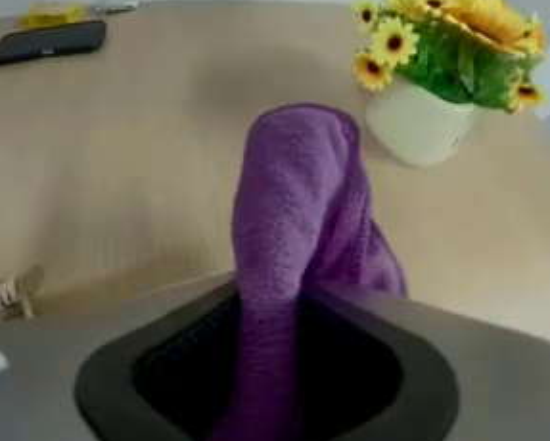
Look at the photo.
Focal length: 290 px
<question>Would you say point (184, 27) sits under 7 in away from the camera? Return JSON.</question>
<answer>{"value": false}</answer>
<question>Between point (198, 62) and point (138, 303), which is at greater depth? Return JSON.</question>
<answer>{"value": "point (198, 62)"}</answer>
<question>Estimate the distance that separates point (198, 62) and point (263, 37). (in inches) Return JSON.</question>
<answer>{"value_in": 4.9}</answer>
